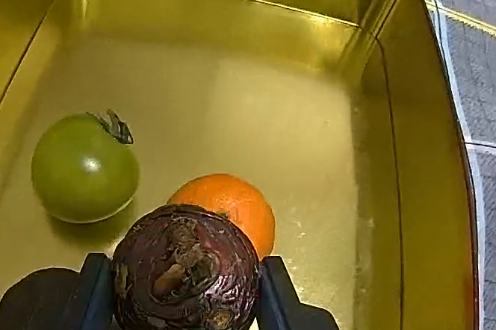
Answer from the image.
Operator: Working up from the photo's lower edge, would the dark wrinkled passion fruit at (186,267) be met later than the green tomato at (82,163)?
Robot: No
Operator: Moving the center of a region of interest from the tangerine at (227,196) over to the green tomato at (82,163), is the horizontal move to the right or left?
Robot: Left
Operator: If the tangerine at (227,196) tows the green tomato at (82,163) behind it, which way is the pair heading in the image, left or right?
Robot: Right
